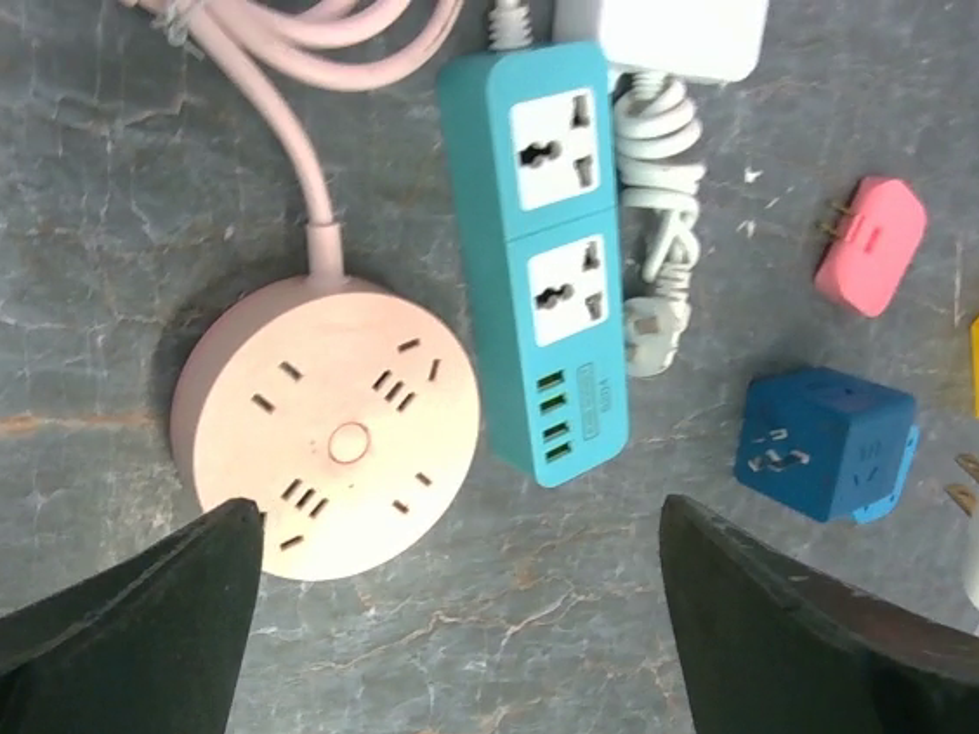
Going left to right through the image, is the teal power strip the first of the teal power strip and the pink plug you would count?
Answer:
yes
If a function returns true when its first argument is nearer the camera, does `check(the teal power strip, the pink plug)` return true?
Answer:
yes
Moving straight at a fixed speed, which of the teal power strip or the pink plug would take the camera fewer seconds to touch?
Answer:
the teal power strip
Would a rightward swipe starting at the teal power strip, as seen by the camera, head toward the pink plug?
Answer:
yes
